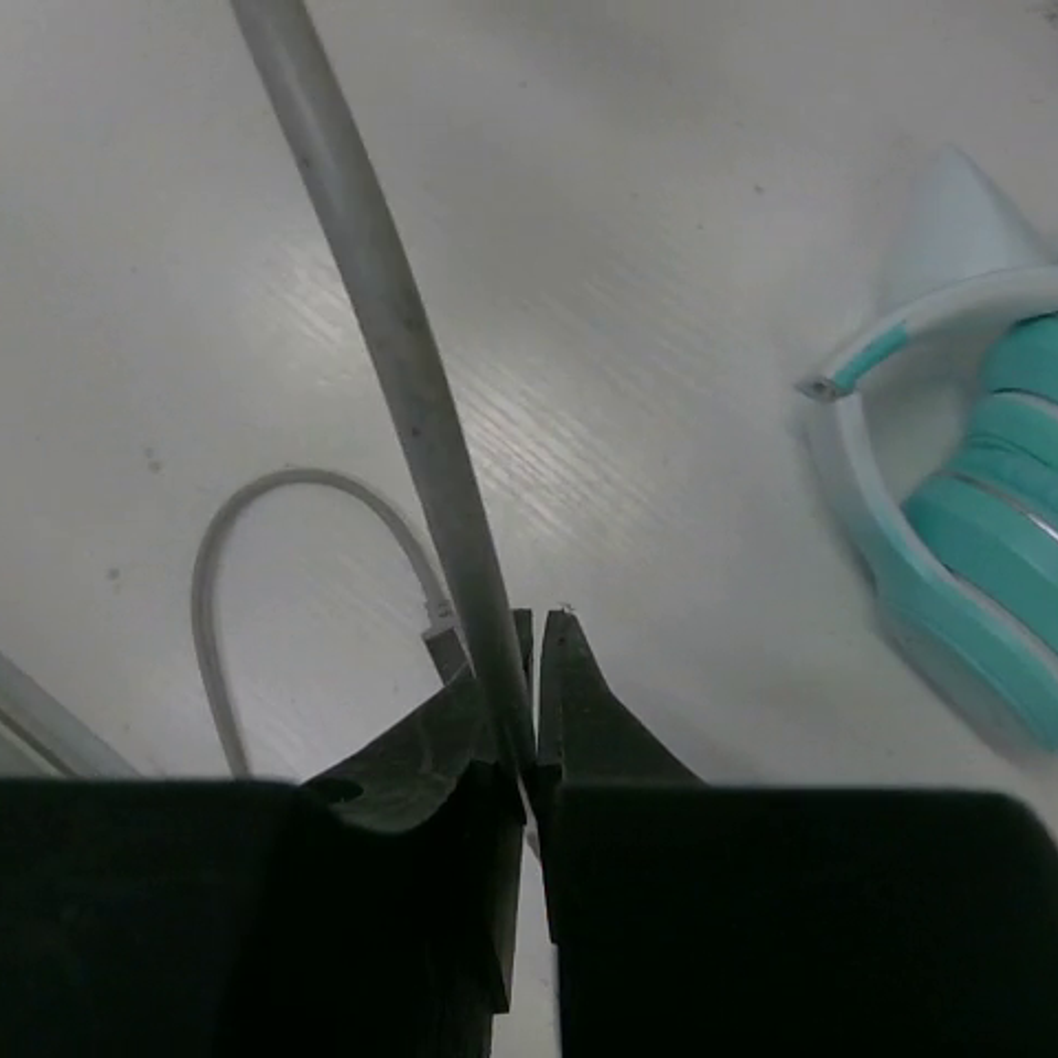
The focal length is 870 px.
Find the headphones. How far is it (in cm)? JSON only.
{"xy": [1050, 574], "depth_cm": 20.0}
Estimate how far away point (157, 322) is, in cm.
29.6
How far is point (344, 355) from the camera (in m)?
0.291
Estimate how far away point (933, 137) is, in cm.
28.4
